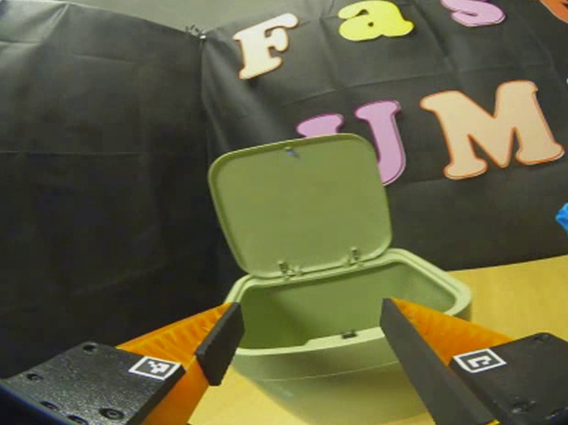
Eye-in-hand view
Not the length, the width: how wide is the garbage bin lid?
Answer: Around 0.212 meters
